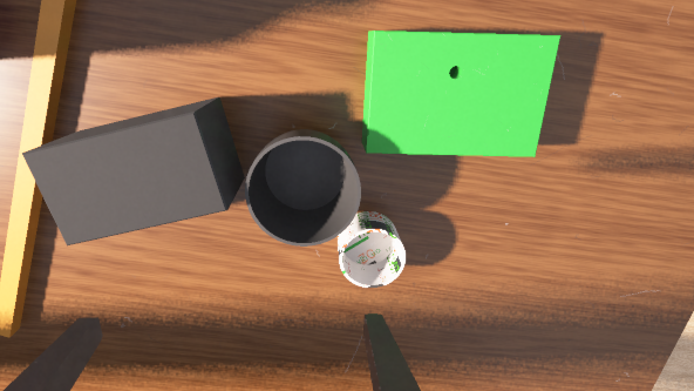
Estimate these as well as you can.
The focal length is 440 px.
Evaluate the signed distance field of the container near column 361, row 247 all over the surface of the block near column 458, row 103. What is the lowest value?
About 4 cm.

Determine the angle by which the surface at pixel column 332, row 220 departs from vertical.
About 5°.

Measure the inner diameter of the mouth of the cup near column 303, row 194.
About 5 cm.

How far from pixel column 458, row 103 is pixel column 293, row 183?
About 10 cm.

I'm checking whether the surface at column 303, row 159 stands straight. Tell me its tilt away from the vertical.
About 90°.

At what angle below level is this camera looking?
About 70°.

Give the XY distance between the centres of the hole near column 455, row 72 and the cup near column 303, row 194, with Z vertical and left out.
About 9 cm.

